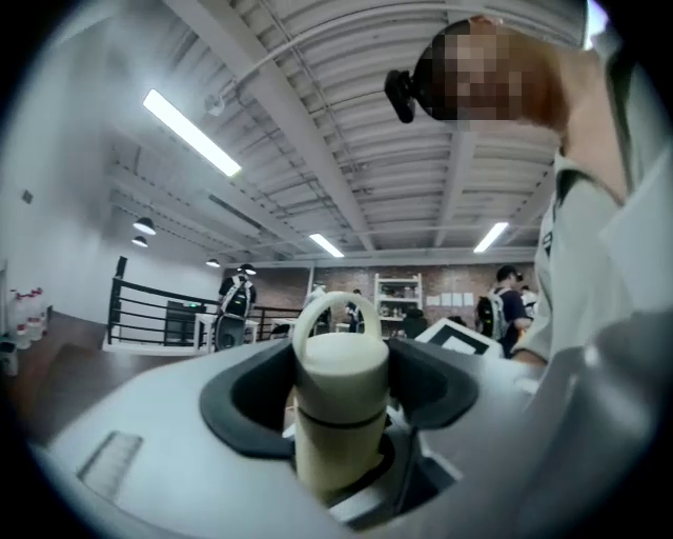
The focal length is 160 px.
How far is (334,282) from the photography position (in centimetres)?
447.3

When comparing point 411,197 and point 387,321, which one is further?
point 387,321

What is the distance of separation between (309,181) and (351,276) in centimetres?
277.2

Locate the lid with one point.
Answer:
(340, 362)

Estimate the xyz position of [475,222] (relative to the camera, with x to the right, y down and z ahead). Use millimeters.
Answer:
(2827, -883, 2581)

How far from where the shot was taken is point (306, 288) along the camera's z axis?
15.358 feet

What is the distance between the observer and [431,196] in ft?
7.34

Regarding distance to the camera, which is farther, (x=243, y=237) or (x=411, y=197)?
(x=243, y=237)

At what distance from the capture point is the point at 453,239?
10.609 feet

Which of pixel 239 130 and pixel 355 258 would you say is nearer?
pixel 239 130

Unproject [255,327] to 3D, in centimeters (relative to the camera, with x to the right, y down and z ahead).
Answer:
(-128.0, 96.7, 221.7)

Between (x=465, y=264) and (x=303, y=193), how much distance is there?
4.06 m

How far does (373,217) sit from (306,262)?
2686 mm

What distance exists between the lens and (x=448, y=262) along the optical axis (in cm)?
353.5

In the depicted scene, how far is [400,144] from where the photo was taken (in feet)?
4.91

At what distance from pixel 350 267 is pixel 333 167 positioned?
295.4 cm

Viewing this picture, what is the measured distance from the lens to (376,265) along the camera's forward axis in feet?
13.79

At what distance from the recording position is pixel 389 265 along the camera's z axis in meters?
4.08
